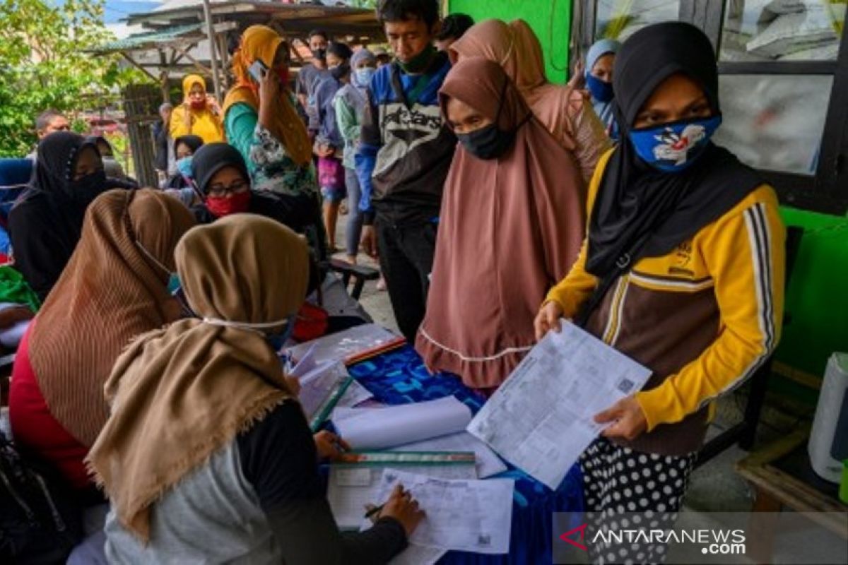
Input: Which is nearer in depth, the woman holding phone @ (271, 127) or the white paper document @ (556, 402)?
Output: The white paper document sits closer.
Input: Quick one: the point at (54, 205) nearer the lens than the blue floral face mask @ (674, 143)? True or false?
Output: false
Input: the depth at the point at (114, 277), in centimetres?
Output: It's roughly 182.3cm from the lens.
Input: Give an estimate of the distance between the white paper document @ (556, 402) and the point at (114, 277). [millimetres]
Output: I'd say 1053mm.
